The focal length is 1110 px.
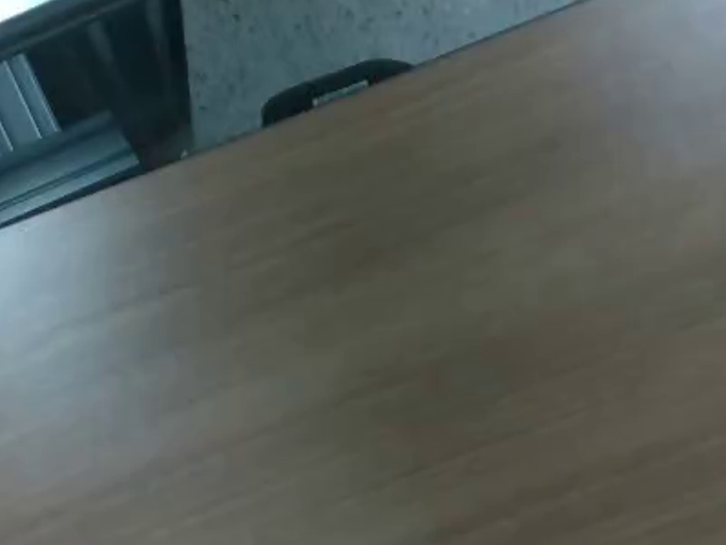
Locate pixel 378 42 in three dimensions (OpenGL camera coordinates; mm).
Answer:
(16, 258, -1279)

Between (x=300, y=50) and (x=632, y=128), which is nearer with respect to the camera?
(x=632, y=128)

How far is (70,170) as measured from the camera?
41.79 inches

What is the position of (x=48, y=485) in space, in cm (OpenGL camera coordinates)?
(-15.0, -10.2, -52.0)

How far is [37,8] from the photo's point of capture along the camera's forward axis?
465 mm

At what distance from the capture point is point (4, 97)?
3.501 feet

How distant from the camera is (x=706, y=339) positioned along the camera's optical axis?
0.56m

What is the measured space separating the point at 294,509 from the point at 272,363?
0.07 metres

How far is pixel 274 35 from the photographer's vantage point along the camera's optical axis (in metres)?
1.27

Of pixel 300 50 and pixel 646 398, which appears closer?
pixel 646 398

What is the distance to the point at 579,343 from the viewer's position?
556 millimetres

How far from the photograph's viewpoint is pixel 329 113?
540 millimetres

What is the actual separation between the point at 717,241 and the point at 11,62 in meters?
0.74

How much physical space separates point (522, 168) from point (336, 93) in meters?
0.38

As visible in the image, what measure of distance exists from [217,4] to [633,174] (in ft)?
2.61

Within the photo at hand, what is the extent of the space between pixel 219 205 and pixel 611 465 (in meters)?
0.23

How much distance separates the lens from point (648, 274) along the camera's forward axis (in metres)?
0.56

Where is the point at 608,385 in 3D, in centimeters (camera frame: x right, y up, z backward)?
(12.0, -5.6, -55.8)

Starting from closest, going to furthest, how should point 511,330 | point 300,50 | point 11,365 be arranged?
point 11,365 → point 511,330 → point 300,50

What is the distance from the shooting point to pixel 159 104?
77.1 cm

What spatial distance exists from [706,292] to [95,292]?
0.976 feet

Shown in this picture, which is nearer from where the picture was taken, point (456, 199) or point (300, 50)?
point (456, 199)

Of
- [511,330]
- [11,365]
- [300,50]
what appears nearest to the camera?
[11,365]
